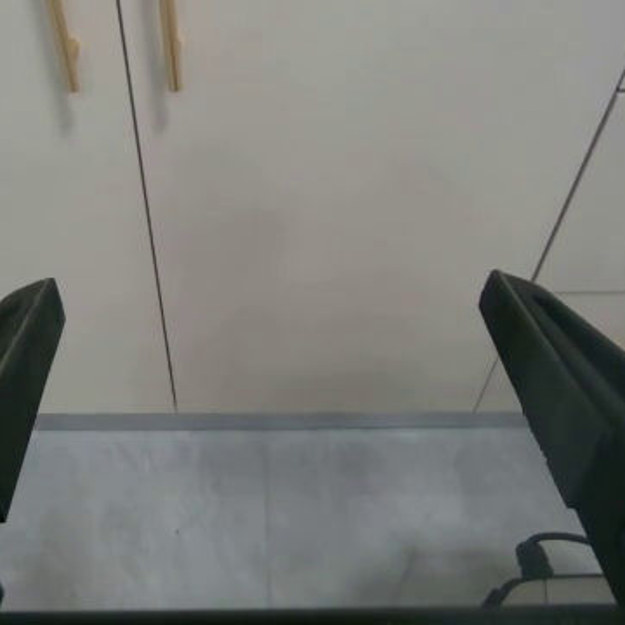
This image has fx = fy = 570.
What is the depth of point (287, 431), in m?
0.833
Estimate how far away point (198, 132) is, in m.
0.481
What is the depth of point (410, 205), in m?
0.534
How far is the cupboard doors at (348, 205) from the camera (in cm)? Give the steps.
Physical size ≈ 38.5 cm
Endpoints: (153, 205), (558, 205)
Apparent size = 558 − 153 = 405 px
Depth = focal length × physical size / apparent size = 570 × 38.5 / 405 = 54.2 cm
